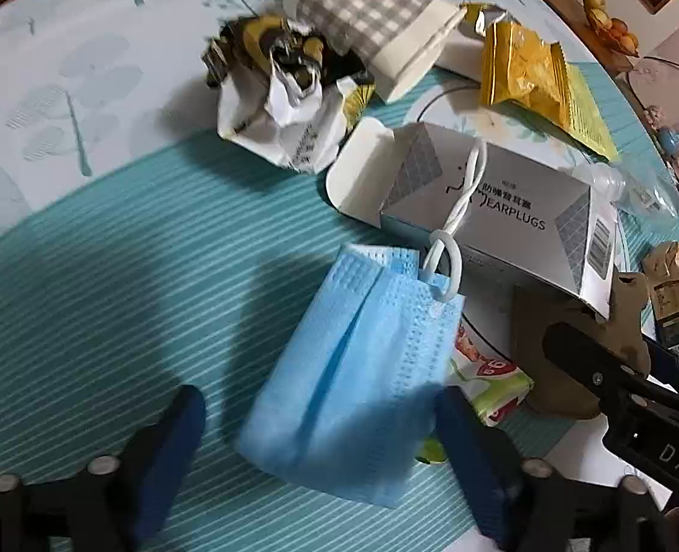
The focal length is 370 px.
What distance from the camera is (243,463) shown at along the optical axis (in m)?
0.127

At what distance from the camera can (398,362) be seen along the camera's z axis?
11.1 centimetres

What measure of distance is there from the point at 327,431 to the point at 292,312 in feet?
0.175

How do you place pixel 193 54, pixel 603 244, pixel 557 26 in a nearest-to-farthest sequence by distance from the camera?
1. pixel 603 244
2. pixel 193 54
3. pixel 557 26

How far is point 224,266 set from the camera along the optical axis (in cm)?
14.5

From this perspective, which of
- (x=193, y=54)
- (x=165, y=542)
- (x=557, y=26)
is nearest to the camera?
(x=165, y=542)

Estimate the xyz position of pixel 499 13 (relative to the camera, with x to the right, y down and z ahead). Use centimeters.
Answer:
(10.3, -16.5, 17.4)

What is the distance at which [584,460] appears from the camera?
0.170m

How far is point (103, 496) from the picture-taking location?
0.057 metres

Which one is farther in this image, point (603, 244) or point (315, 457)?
point (603, 244)

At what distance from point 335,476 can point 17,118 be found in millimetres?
233

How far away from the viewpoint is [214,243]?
0.478 feet

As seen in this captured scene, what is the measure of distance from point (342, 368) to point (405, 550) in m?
0.103

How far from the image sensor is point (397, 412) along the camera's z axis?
0.112 meters

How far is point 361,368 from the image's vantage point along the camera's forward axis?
0.356 ft

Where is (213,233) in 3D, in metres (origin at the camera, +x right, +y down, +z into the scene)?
(-0.052, -0.018, 0.147)

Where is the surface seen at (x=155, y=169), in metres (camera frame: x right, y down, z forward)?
(-0.081, -0.049, 0.147)

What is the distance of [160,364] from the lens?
128 mm

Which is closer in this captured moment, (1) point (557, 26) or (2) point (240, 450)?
(2) point (240, 450)

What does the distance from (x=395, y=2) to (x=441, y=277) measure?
0.480ft

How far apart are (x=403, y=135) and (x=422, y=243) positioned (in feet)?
0.220

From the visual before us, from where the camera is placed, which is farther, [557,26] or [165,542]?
[557,26]

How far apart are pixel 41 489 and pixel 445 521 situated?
0.161 metres
